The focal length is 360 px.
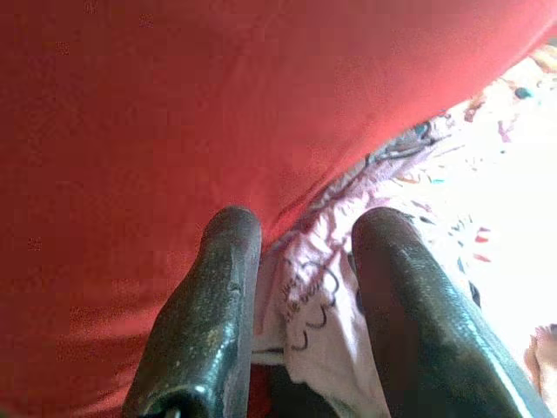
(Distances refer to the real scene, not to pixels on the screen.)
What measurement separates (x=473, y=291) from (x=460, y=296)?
0.424m

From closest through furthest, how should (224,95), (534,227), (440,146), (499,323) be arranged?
(224,95) → (499,323) → (534,227) → (440,146)

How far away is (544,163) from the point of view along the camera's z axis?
24.58 inches

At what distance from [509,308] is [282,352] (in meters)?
0.285

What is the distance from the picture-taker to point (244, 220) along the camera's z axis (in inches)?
3.72

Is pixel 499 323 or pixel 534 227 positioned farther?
pixel 534 227

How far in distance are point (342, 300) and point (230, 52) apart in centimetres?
36.1

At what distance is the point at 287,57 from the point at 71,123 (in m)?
0.078

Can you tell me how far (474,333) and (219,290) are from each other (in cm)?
4.4

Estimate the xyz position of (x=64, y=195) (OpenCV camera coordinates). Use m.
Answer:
(-0.081, -0.005, 0.131)

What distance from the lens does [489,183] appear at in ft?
1.829

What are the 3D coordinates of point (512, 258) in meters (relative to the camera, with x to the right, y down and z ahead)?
(0.314, 0.068, 0.472)

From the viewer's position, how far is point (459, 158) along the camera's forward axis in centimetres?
63.9

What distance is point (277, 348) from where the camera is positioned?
1.562 ft

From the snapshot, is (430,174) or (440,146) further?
(440,146)

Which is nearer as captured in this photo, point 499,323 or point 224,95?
point 224,95

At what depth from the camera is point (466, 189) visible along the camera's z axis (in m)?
0.544

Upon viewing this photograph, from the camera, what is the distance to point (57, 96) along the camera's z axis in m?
0.100

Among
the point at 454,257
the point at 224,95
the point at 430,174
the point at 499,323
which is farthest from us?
the point at 430,174

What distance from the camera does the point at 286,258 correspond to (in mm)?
497

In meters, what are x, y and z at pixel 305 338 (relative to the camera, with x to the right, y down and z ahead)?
(0.031, 0.161, 0.433)

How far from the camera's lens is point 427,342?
58 mm
